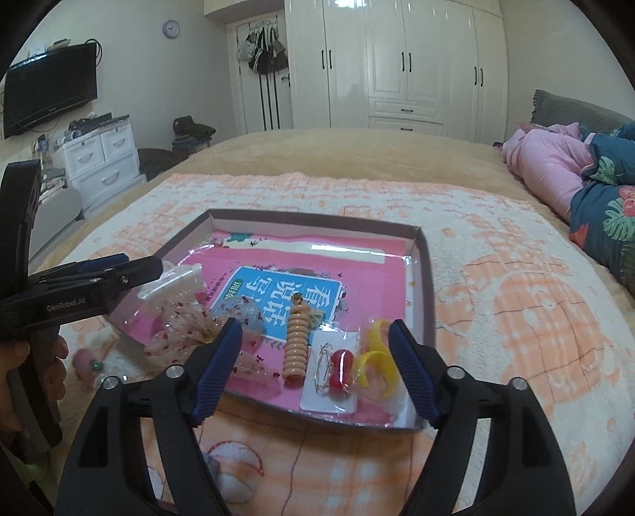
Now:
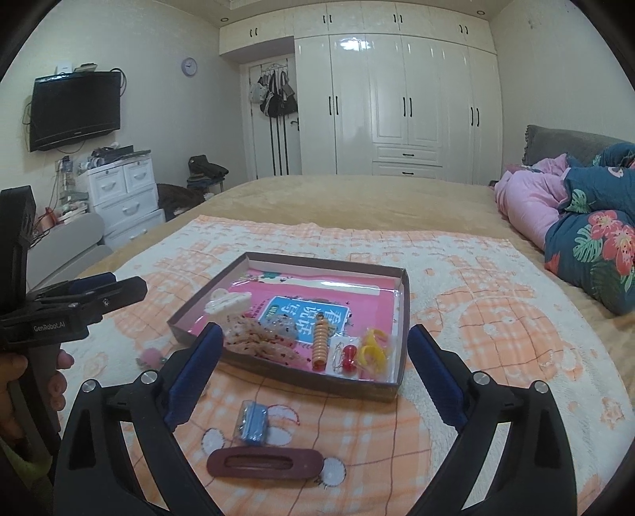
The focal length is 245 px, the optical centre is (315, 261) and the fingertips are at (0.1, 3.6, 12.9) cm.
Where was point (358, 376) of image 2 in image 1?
[354, 405]
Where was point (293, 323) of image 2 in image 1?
[256, 310]
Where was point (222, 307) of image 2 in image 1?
[159, 289]
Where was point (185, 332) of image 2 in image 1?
[118, 326]
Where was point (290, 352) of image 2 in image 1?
[249, 360]
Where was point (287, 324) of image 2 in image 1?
[247, 312]
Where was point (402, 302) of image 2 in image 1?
[419, 274]
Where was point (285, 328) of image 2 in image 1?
[243, 318]
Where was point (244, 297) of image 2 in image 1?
[191, 273]
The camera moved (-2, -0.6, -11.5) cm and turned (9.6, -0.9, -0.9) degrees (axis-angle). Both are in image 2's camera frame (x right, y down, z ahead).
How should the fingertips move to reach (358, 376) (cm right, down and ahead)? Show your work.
Match in image 1: (354, 405)
Lens distortion: large, but it mostly cancels out here
Without the rotation = (354, 405) rotated by (-9.6, 0.9, 0.9) degrees = (360, 468)
Shift in y = 468 - 376 = 92 px
Pixels from centre = 468 - 261 = 207 px
Depth = (focal length * move down - pixels from centre * move ahead) / shift = (245 * (-0.6) - 207 * (-11.5)) / 92 = (-147 - (-2380.5)) / 92 = 2233.5 / 92 = 24.3 cm
Right of the camera ~ 4.7 cm
Down from the camera ~ 12.7 cm
From the fingertips = (right, down, depth) - fingertips = (4.7, 12.7, 24.3) - (0.1, 3.6, 12.9) = (4.6, 9.1, 11.4) cm
Would closing now pinch that exact spot? no
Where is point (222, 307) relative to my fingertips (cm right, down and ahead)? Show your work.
Match in image 1: (159, 289)
Lens distortion: too large to triangulate
Depth by eye ~ 30.6 cm
Right of the camera ~ -12.4 cm
Down from the camera ~ 6.2 cm
From the fingertips = (right, down, depth) - fingertips = (-12.4, 6.2, 30.6) - (0.1, 3.6, 12.9) = (-12.5, 2.6, 17.7) cm
Would closing now pinch that exact spot? no
